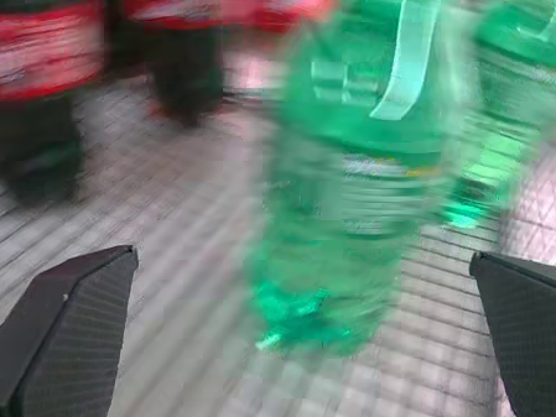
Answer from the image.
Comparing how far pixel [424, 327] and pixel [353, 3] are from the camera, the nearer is pixel [353, 3].
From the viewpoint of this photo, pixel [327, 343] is 0.210 m away.
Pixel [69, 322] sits 0.068 m from the camera.
